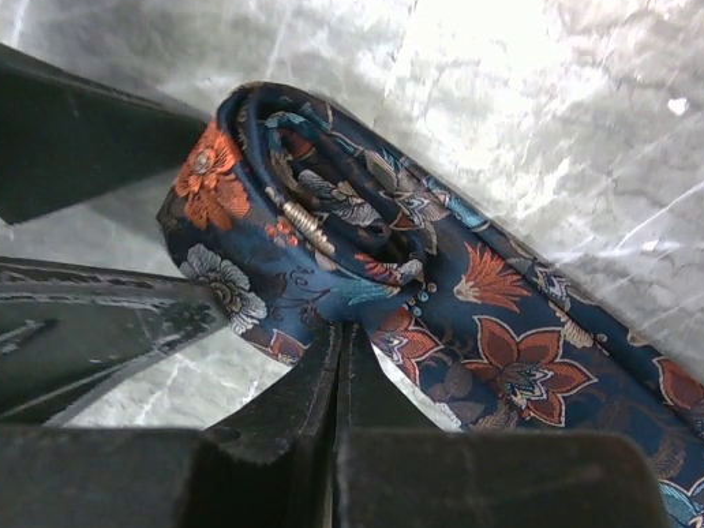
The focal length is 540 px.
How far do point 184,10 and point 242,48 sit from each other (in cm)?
2.3

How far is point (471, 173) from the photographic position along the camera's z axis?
15.2 cm

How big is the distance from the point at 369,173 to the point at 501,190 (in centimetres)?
3.8

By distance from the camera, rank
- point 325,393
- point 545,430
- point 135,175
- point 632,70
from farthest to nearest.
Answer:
point 135,175
point 545,430
point 632,70
point 325,393

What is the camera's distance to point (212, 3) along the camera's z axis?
0.164 metres

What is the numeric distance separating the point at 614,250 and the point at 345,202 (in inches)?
2.94

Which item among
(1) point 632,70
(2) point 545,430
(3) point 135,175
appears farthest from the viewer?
(3) point 135,175

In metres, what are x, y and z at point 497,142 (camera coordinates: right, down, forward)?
(0.040, -0.033, 0.147)

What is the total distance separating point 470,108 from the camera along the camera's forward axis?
0.481 ft

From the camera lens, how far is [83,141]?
0.540ft

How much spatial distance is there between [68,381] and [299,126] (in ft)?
0.284

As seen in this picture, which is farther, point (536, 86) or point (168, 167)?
point (168, 167)

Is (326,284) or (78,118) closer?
(326,284)

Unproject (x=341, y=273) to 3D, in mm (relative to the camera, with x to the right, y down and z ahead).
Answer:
(-2, 2, 132)

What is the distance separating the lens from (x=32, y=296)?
0.106m

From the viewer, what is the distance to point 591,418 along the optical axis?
0.147 m

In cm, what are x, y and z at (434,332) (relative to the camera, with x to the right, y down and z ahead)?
(2.4, 2.0, 15.6)

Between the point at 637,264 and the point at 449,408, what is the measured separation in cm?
6.7

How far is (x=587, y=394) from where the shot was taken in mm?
146

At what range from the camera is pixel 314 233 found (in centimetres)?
13.3

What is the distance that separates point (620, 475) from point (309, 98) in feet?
0.447

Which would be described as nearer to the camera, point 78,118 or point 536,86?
point 536,86

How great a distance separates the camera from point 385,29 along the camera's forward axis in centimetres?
14.8
